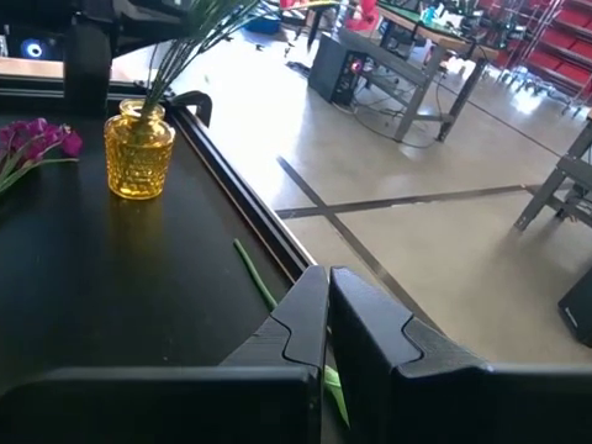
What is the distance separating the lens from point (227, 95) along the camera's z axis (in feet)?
9.92

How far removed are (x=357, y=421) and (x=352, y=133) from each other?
3.13 metres

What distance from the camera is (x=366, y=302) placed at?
0.08 meters

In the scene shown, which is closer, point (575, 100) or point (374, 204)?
point (374, 204)

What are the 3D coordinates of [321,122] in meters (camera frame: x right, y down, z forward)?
(0.196, -0.769, 3.100)

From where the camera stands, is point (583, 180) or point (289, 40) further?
point (289, 40)

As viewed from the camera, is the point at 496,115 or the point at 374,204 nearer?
the point at 374,204

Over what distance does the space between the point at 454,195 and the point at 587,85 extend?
14.114ft

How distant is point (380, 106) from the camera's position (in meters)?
3.58

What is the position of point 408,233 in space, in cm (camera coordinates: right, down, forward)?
(61.5, 6.3, 218.7)

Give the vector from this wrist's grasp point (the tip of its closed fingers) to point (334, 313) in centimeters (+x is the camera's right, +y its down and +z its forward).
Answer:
(-0.1, 0.4, -1.6)

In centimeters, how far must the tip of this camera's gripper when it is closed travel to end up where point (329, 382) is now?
25.1

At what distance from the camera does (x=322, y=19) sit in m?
4.35

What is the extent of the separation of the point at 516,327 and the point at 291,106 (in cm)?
222.7

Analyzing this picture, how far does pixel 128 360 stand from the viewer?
307mm

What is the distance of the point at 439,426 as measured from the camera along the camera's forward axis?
48 millimetres

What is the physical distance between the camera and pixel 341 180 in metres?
2.45

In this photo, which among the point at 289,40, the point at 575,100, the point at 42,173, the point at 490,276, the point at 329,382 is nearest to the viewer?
the point at 329,382

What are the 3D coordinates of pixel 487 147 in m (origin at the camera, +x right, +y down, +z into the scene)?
(1.809, -0.705, 3.756)

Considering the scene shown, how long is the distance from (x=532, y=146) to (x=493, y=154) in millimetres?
905

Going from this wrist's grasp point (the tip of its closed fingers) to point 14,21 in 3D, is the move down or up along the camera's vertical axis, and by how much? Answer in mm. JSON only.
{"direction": "up", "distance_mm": 159}

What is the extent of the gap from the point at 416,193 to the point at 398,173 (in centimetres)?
23.7

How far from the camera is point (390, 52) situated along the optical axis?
10.570 feet

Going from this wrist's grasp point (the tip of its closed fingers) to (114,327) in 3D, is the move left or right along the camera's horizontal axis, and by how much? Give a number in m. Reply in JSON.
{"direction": "left", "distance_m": 0.159}

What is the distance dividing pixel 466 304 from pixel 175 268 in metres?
1.74

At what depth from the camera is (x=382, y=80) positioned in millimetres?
3462

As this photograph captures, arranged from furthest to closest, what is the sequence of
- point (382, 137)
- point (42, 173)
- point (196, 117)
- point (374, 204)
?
point (382, 137) → point (374, 204) → point (196, 117) → point (42, 173)
